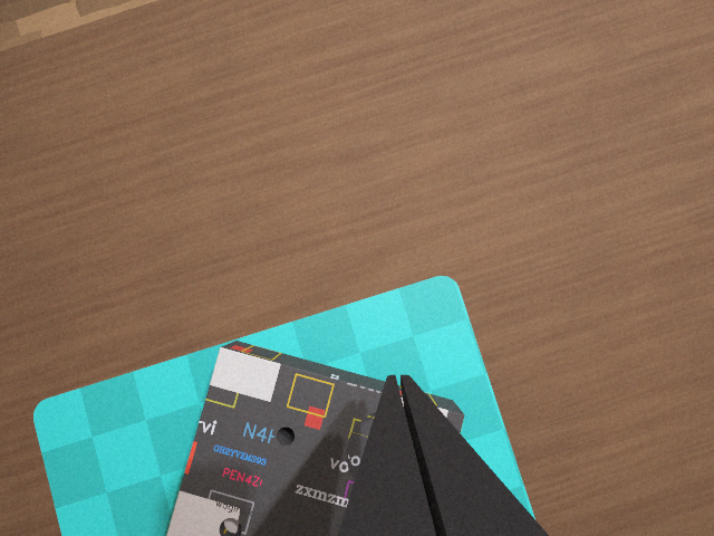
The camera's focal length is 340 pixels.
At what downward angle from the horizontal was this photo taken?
87 deg
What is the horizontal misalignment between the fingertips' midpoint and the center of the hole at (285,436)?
6.7 cm
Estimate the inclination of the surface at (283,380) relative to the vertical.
90 deg
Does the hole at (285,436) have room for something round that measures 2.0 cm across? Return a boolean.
False
